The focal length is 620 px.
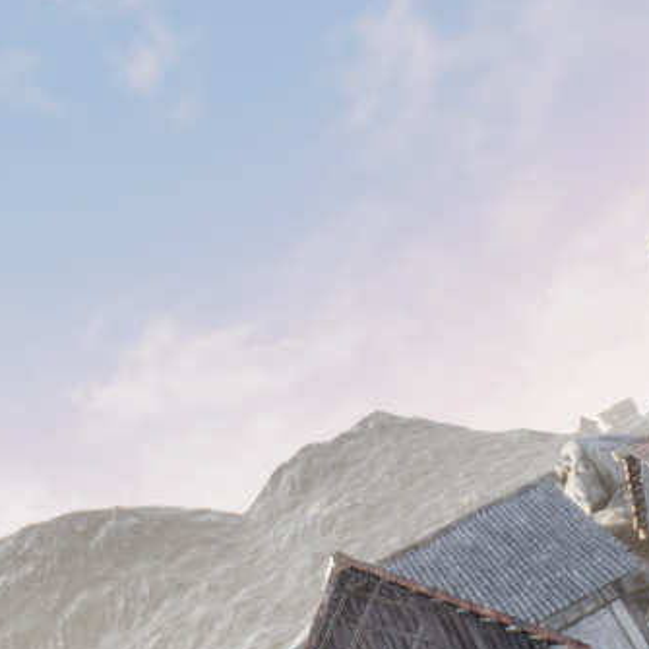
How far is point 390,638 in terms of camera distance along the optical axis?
10.2 m

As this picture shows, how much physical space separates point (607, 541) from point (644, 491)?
18.3 ft

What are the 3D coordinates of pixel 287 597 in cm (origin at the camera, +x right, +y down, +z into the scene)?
(-458, 3468, 7557)

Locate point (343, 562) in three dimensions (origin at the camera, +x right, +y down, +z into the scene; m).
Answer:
(0.33, 4.04, 10.09)

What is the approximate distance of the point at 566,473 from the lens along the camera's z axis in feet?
93.3

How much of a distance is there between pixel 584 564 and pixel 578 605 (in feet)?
3.38

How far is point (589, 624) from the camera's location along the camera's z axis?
50.4 feet

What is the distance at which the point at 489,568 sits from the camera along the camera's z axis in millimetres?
16349

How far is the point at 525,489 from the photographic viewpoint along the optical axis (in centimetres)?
1846

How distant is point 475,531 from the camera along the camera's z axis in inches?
691

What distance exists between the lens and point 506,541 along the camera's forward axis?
17.0m

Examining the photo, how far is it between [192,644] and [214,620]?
4532mm

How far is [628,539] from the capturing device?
974 inches

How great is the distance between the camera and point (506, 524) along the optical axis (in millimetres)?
17494

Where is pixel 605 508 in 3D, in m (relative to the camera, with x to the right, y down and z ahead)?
(11.96, 7.96, 25.64)
